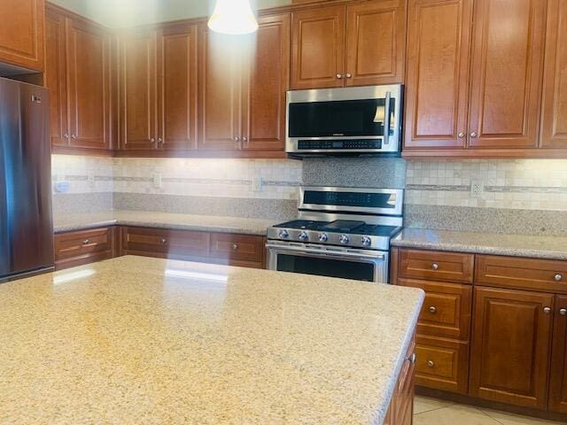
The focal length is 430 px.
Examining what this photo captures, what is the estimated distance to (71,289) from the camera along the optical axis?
4.14ft

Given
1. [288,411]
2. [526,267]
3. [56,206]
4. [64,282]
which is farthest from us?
[56,206]

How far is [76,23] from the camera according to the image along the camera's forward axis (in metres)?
3.10

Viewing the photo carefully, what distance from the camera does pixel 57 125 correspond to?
9.83 ft

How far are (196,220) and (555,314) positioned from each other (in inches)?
90.0

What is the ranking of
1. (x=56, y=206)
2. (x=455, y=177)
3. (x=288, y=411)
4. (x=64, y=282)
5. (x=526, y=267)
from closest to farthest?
(x=288, y=411) < (x=64, y=282) < (x=526, y=267) < (x=455, y=177) < (x=56, y=206)

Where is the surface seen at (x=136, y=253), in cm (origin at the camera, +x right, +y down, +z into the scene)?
(-107, 30, 316)

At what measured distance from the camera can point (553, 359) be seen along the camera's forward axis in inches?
84.7

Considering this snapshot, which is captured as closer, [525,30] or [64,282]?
[64,282]

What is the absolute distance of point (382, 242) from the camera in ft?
7.85

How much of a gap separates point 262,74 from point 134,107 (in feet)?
3.67

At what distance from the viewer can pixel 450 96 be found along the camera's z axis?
8.27ft

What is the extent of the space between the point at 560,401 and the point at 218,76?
2828 millimetres

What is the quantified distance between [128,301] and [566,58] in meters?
2.46

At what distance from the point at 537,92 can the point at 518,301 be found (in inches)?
44.5

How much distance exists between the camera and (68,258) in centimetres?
283

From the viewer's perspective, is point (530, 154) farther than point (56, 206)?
No

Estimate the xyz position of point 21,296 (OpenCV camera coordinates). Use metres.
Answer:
(-0.73, 0.23, 1.21)

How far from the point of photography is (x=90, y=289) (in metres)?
1.27

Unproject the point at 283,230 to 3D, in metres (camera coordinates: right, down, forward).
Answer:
(0.00, 0.11, 2.63)

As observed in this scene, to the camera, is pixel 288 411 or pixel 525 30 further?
pixel 525 30

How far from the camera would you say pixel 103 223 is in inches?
120

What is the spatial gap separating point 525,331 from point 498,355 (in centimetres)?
19
